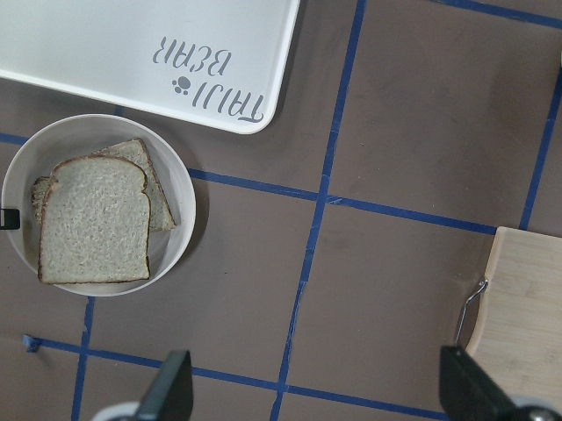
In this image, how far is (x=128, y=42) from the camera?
0.451 meters

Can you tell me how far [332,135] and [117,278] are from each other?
0.287 m

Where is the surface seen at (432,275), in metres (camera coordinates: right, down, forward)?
(0.173, 0.081, 0.481)

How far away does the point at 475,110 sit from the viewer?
45.8 centimetres

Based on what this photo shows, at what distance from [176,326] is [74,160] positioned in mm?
224

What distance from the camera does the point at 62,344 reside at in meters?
0.497

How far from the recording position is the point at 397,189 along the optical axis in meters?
0.470

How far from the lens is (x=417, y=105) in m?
0.458

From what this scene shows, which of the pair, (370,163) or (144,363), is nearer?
(370,163)

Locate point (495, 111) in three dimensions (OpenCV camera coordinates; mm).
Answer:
(237, -109, 458)

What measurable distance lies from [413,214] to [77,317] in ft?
1.383

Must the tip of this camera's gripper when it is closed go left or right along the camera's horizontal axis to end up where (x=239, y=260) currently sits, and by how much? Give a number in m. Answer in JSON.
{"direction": "left", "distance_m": 0.066}

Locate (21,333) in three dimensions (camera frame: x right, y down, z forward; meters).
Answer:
(-0.325, 0.155, 0.496)

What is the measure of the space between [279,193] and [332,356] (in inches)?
8.28

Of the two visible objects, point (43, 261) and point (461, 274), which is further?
point (461, 274)

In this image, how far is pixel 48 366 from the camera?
19.73 inches

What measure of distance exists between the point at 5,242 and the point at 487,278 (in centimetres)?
57.1

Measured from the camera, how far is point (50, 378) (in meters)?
0.503

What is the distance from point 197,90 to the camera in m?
0.457

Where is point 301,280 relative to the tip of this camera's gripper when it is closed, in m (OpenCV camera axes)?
(0.008, 0.027, 0.325)

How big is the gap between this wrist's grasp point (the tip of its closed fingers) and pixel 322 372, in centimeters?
36.9

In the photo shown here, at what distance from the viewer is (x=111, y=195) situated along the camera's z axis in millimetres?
449

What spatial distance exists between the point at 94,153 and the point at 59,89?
84 millimetres

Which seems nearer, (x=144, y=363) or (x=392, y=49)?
(x=392, y=49)

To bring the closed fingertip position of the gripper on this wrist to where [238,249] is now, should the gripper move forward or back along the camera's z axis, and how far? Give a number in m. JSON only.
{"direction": "forward", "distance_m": 0.321}
